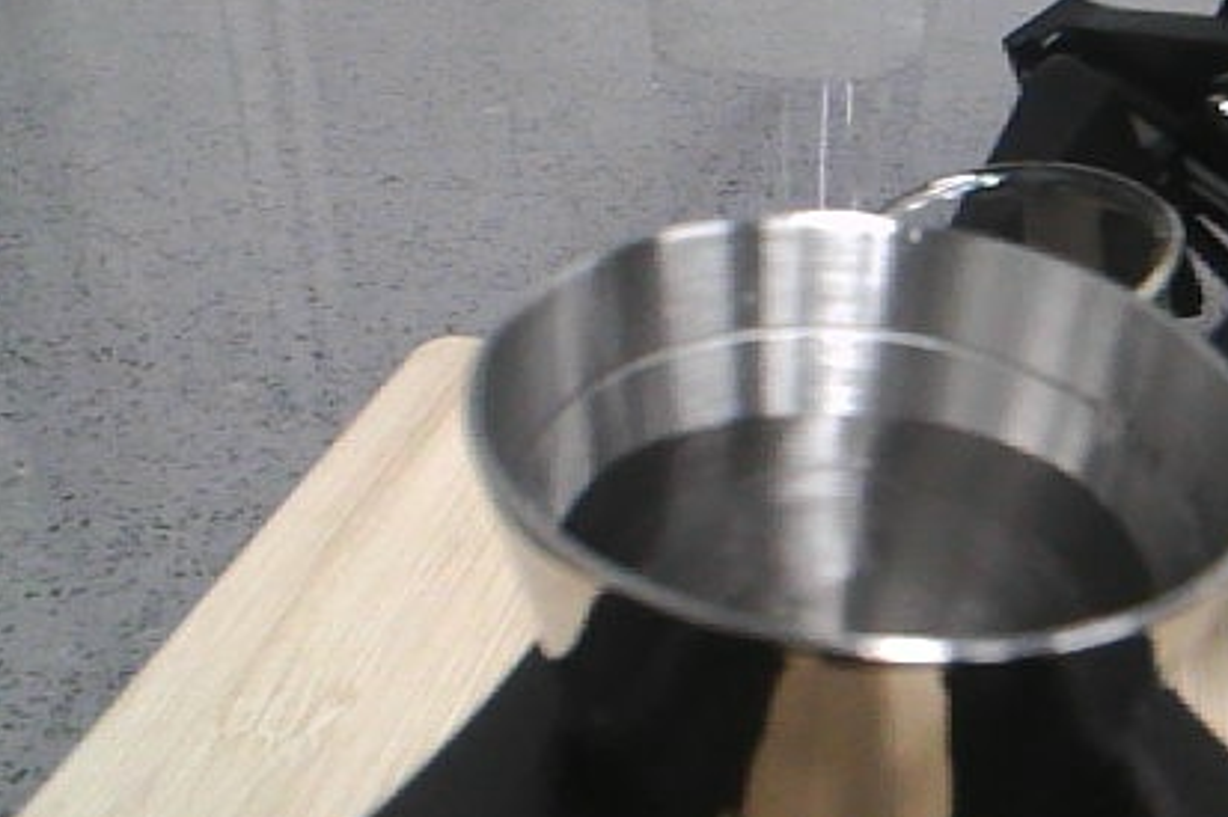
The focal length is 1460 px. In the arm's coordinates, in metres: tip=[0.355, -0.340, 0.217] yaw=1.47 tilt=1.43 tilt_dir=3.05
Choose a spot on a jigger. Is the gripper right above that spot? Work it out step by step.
Jigger: pixel (881, 518)
Going straight down, the gripper lands at: (829, 696)
Error right in the image ≈ 0.004 m
Error up in the image ≈ -0.003 m
Image right, in the arm's axes = (cos(yaw), sin(yaw)) = (cos(1.47), sin(1.47)) = (0.101, 0.995)
Image up, in the arm's axes = (-sin(yaw), cos(yaw)) = (-0.995, 0.101)
Move = error right * image right + error up * image up = 0.004 * (0.101, 0.995) + (-0.003) * (-0.995, 0.101) = (0.003, 0.004) m
Target = tip + move = (0.355, -0.340) + (0.003, 0.004) = (0.358, -0.336) m
Length of the move = sqrt(0.003^2 + 0.004^2) = 0.005 m
Lined up (within 0.02 m)? 0.005 < 0.02, so yes
